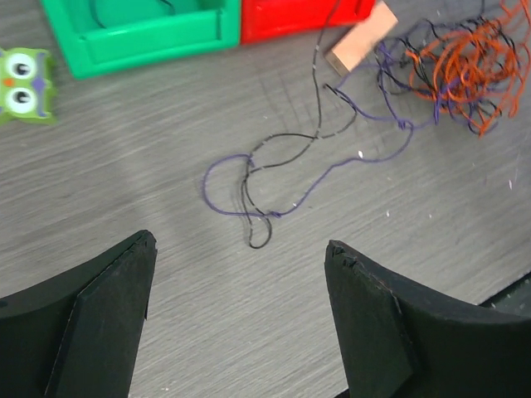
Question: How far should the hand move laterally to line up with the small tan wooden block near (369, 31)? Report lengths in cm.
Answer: 11 right

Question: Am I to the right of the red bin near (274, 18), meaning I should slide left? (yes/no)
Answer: no

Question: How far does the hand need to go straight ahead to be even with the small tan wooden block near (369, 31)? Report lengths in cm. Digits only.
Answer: 24

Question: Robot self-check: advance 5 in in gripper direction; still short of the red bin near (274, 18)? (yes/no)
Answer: yes

